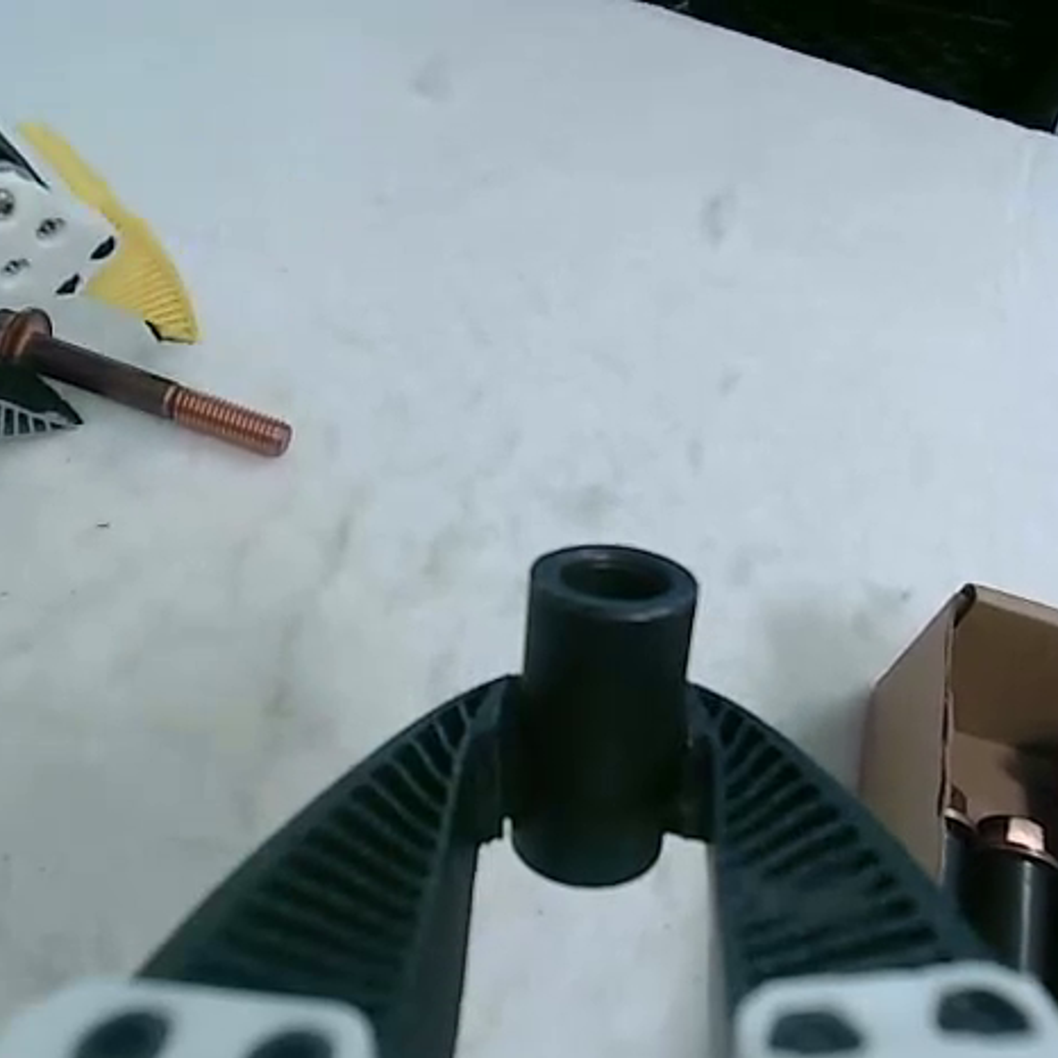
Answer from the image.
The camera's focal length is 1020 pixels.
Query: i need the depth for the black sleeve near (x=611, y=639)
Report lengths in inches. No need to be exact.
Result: 5 inches.
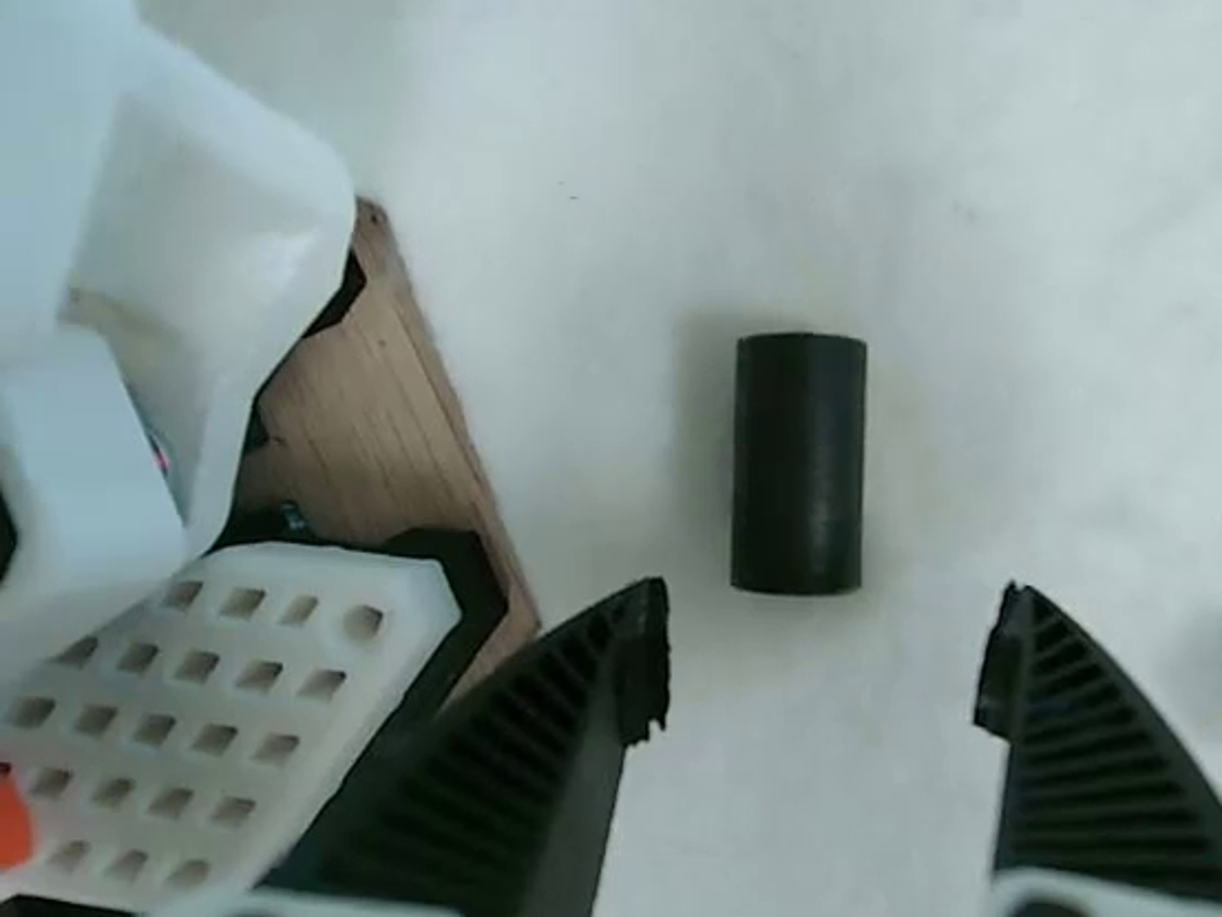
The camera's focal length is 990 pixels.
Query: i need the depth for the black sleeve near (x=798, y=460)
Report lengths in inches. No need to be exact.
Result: 5 inches.
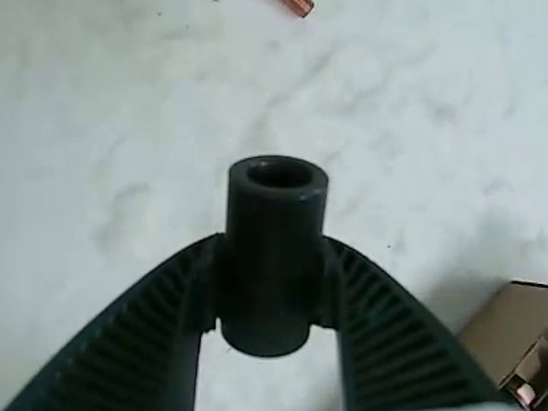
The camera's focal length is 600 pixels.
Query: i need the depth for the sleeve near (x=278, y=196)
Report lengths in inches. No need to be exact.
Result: 5 inches.
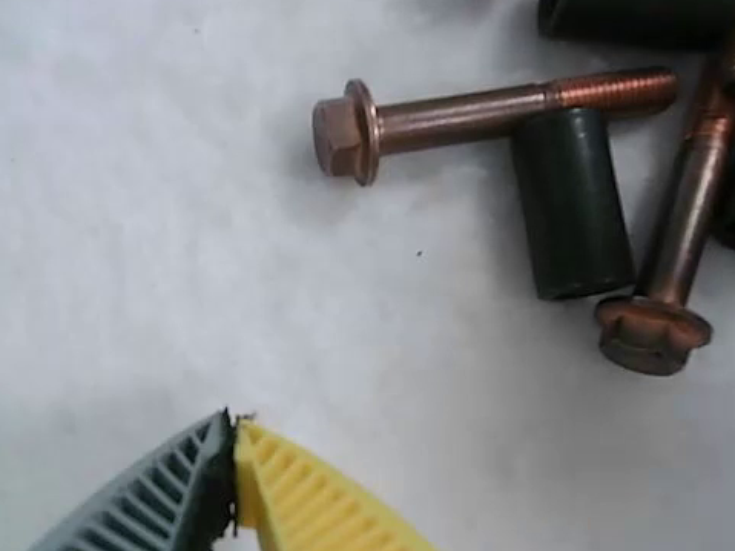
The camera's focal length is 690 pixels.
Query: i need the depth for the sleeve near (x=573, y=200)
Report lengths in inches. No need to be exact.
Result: 6 inches.
